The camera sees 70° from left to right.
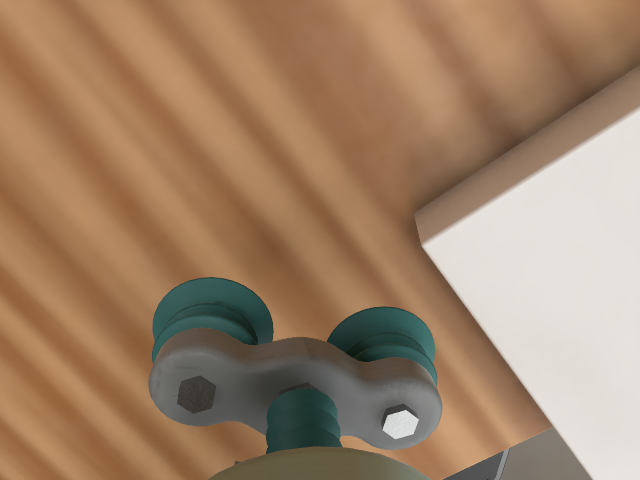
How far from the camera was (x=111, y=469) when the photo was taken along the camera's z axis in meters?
0.35

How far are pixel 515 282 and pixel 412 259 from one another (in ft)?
0.22

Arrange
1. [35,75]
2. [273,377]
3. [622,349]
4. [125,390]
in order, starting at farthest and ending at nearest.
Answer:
[125,390], [35,75], [622,349], [273,377]

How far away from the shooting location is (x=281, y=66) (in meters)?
0.23

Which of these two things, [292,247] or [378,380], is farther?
[292,247]

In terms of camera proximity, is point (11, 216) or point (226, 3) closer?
point (226, 3)

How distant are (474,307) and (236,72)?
0.17m

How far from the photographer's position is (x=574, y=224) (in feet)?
0.64

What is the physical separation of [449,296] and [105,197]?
0.21m

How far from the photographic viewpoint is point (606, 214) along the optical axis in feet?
0.63

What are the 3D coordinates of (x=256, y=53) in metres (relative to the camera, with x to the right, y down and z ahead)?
(-0.032, -0.095, 0.234)

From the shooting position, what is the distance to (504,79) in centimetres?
22.4

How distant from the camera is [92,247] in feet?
0.94

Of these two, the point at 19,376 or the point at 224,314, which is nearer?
the point at 224,314

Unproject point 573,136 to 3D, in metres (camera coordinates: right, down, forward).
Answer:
(0.107, -0.044, 0.194)

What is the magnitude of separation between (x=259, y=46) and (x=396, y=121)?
80mm

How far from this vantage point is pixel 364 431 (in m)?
0.11

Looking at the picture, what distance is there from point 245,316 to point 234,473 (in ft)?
0.20

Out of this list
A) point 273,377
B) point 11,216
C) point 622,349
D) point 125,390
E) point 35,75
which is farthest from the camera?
point 125,390

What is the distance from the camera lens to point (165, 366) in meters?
0.10

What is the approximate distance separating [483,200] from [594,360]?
95mm

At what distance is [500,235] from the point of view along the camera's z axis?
200mm

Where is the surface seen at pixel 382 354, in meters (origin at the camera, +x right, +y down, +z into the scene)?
(0.016, 0.029, 0.116)
